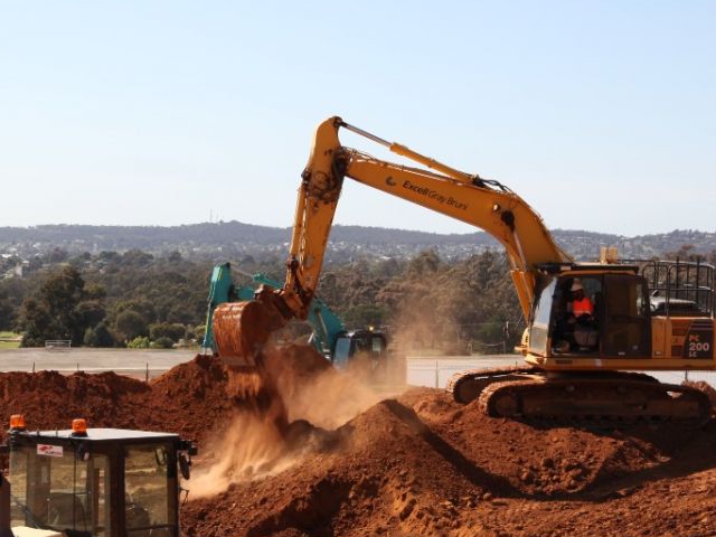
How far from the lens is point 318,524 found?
63.7 ft

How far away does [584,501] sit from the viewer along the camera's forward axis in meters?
19.4

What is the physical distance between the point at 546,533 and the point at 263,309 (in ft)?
21.4

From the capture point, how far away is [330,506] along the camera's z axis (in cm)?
1955

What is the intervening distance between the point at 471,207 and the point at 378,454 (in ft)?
18.2

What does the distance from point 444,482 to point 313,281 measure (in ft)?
14.7

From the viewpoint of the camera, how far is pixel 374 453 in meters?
20.0

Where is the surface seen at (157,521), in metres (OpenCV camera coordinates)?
(-1.47, 1.86, 9.89)

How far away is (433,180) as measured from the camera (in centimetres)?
2342

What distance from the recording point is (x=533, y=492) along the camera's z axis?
1998 cm

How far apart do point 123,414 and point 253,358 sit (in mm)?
6610

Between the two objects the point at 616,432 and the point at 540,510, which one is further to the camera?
the point at 616,432

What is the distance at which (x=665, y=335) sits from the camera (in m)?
23.0

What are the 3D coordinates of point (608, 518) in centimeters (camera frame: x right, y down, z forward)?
(328, 329, 1807)

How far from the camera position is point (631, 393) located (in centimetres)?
2351

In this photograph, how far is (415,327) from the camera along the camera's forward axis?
195ft

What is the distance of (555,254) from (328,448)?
5786 millimetres

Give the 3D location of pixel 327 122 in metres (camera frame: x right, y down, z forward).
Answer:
(-0.52, -2.43, 22.80)

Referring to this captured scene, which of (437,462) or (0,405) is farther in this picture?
(0,405)

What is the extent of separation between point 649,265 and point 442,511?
7.00 metres

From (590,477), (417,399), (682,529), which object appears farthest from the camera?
(417,399)

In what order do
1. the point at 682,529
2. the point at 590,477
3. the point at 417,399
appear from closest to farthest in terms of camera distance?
the point at 682,529 → the point at 590,477 → the point at 417,399
